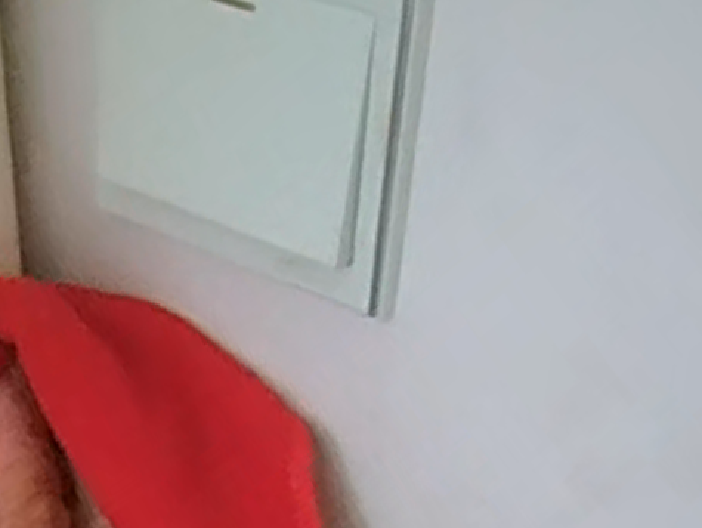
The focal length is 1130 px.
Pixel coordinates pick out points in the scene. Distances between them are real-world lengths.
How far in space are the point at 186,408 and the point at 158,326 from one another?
0.025 metres

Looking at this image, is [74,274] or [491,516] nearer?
[491,516]

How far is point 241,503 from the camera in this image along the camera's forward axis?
0.933ft

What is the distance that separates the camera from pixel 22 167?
11.55 inches

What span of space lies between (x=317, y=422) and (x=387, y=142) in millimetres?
88

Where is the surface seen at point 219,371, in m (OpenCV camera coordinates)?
(-0.034, 0.028, 0.294)

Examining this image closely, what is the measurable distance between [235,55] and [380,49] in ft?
0.118

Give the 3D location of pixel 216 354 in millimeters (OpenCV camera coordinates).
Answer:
(-35, 24, 297)

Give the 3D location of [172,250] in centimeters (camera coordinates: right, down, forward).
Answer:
(-4.5, -0.3, 28.7)

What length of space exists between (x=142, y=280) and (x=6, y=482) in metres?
0.061

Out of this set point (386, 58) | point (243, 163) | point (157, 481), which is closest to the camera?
point (386, 58)

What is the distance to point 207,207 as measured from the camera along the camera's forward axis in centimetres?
26.4

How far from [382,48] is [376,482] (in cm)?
11.9

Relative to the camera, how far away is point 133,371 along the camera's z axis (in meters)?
0.290

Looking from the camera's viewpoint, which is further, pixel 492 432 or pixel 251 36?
pixel 492 432

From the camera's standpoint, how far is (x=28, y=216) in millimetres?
300

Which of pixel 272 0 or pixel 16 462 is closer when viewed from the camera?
pixel 272 0

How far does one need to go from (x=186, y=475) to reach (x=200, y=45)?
0.349ft

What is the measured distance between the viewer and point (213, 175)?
0.260m

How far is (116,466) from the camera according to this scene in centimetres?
28.2

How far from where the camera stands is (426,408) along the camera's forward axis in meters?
0.276

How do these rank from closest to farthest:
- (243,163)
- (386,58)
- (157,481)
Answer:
(386,58) → (243,163) → (157,481)

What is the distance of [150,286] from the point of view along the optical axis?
303 millimetres
